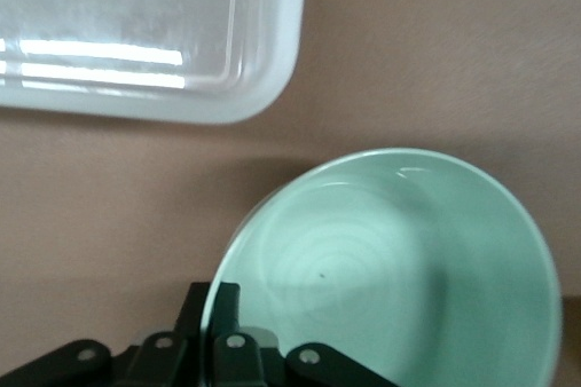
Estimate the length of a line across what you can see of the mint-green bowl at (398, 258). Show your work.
Real span: about 11.0 cm
Opposite edges: (251, 213), (560, 329)
Span in the image = sqrt((560 - 251)^2 + (329 - 213)^2) = 330 px
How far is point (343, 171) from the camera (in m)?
0.168
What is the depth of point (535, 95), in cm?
18.0
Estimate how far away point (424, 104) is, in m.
0.181
